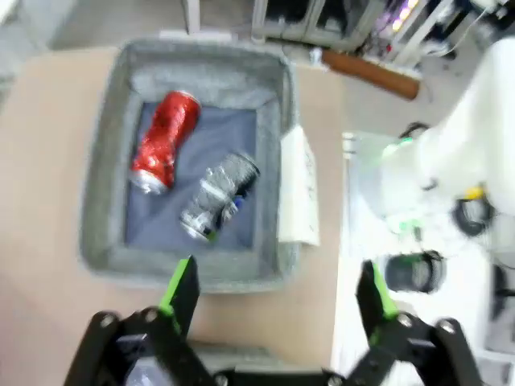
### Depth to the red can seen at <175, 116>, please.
33.9 cm

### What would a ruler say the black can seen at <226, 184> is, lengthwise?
11.1 cm

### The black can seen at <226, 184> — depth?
33.2 cm

